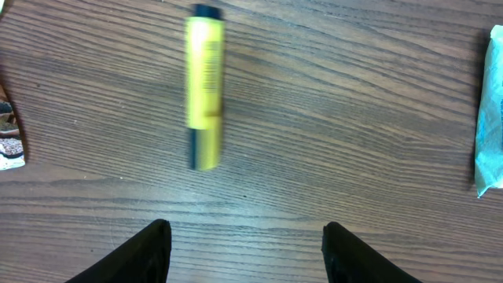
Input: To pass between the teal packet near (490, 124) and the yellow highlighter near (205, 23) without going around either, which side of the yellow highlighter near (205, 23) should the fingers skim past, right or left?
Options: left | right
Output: right
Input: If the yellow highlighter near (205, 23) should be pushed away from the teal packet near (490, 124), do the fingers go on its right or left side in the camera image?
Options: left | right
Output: right
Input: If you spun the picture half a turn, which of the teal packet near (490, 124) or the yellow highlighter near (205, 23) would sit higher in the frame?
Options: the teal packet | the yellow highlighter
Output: the teal packet
